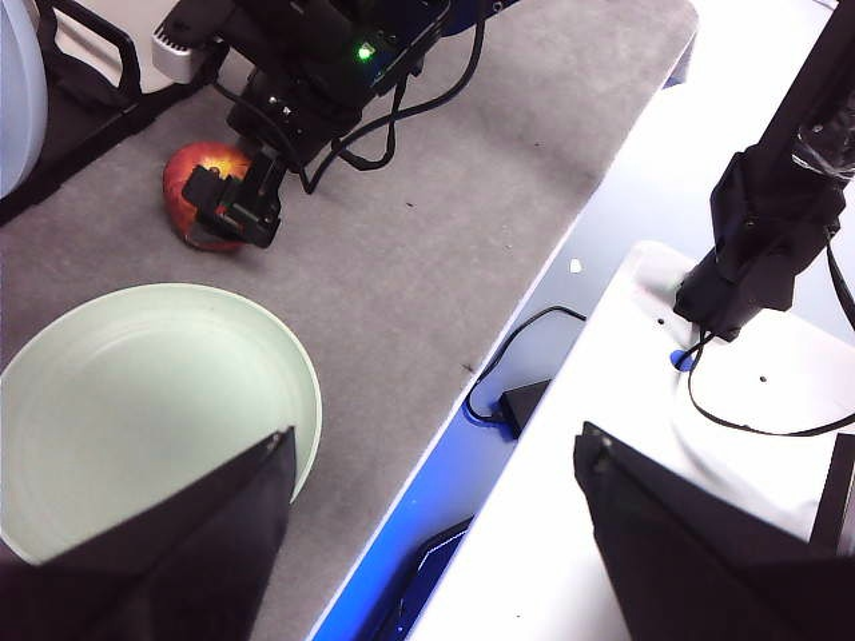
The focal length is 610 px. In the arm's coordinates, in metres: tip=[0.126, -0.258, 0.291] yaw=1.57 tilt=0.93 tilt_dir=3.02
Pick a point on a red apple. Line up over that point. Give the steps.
Red apple: at (230, 160)
Where the gripper would land: (367, 613)
Error right in the image ≈ -0.118 m
Error up in the image ≈ 0.289 m
Image right, in the arm's axes = (cos(yaw), sin(yaw)) = (cos(1.57), sin(1.57)) = (0.001, 1.000)
Image up, in the arm's axes = (-sin(yaw), cos(yaw)) = (-1.000, 0.001)
Move = error right * image right + error up * image up = -0.118 * (0.001, 1.000) + 0.289 * (-1.000, 0.001) = (-0.289, -0.118) m
New position = tip + move = (0.126, -0.258) + (-0.289, -0.118) = (-0.163, -0.376) m
Distance to move = sqrt((-0.289)^2 + (-0.118)^2) = 0.312 m
Lined up to begin with (within 0.02 m)? 0.312 >= 0.02, so no
